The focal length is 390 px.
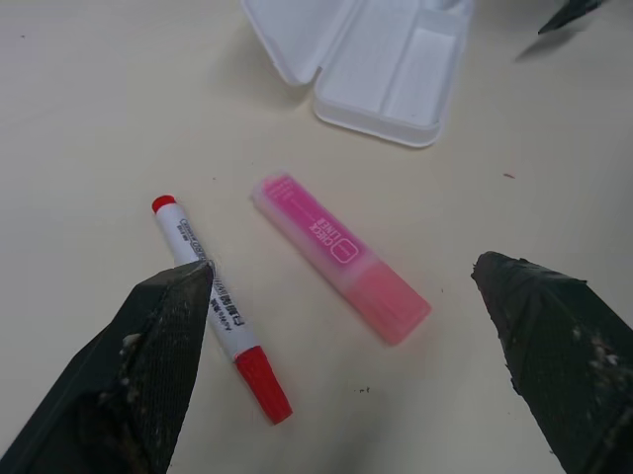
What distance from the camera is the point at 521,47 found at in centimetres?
29.3

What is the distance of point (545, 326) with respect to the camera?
0.242ft

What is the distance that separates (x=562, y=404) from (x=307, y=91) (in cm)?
24.1

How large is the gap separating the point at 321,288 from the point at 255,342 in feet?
0.140

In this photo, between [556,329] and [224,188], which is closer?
[556,329]

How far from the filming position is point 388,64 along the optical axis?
271 mm

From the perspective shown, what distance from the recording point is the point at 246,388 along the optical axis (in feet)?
0.556

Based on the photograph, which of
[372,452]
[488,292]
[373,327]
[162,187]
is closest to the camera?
[488,292]

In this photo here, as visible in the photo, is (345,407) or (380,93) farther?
(380,93)

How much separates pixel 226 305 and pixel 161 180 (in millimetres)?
95

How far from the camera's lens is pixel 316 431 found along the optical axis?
0.161 meters

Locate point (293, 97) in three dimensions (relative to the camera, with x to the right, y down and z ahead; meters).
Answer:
(-0.016, -0.096, 0.262)

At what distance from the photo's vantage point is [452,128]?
246 millimetres

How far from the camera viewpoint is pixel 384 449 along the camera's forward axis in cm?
15.8

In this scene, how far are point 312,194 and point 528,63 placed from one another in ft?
0.654

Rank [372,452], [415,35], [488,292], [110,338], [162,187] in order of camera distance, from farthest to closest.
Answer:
[415,35], [162,187], [372,452], [488,292], [110,338]

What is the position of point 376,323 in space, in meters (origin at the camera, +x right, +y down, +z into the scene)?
(0.027, 0.039, 0.178)

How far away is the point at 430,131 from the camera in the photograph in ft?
0.775

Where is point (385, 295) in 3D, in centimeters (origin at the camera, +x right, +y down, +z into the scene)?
(3.2, 2.6, 18.0)

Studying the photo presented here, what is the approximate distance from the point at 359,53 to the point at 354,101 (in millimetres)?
50

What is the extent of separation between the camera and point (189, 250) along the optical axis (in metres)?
0.191

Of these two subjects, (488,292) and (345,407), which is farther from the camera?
(345,407)
